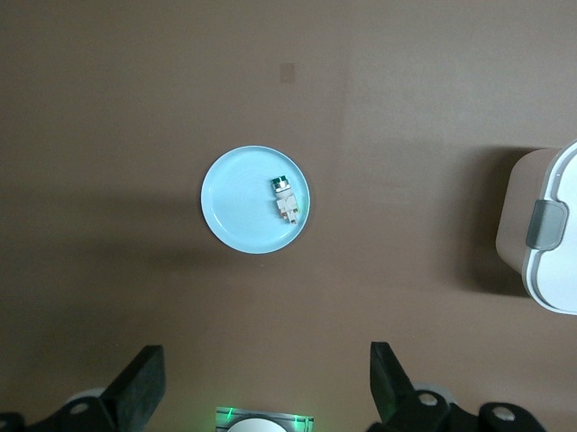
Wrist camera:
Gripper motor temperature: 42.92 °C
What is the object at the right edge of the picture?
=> It is a white container with a grey latch, partly cut off by the edge of the picture.
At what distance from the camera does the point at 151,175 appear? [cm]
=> 60.3 cm
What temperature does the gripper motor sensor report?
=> 42.92 °C
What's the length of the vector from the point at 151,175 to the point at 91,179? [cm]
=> 11.1 cm
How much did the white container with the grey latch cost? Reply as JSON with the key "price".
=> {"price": "can't tell from the photo"}
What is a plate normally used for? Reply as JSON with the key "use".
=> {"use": "holding or serving food"}
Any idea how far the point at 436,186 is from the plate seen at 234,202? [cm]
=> 34.2 cm
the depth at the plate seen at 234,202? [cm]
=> 60.3 cm
